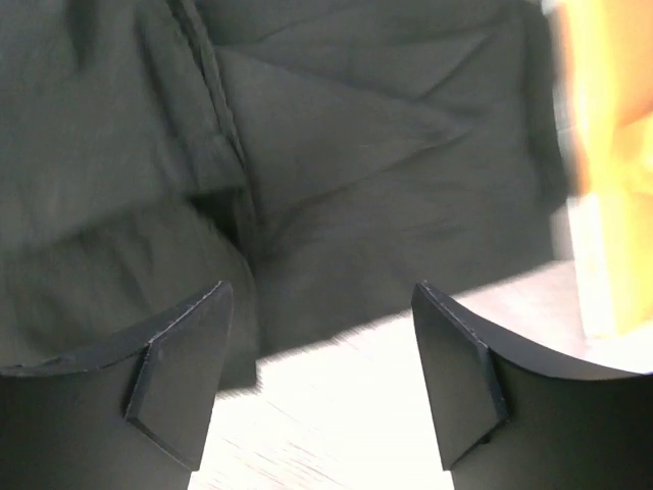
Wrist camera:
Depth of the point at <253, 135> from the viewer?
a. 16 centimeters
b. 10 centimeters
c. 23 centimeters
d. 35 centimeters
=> c. 23 centimeters
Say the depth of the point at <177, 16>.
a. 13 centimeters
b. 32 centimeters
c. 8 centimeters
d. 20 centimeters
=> d. 20 centimeters
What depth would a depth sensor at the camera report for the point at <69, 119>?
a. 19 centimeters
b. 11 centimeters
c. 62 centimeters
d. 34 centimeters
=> a. 19 centimeters
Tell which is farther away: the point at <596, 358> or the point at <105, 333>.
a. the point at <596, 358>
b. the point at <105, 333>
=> a. the point at <596, 358>
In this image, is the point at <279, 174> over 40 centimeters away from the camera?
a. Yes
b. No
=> b. No
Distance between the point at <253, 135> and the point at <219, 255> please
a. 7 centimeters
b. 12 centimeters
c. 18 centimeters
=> a. 7 centimeters
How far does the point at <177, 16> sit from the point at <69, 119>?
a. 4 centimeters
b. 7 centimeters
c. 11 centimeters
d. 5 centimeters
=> b. 7 centimeters
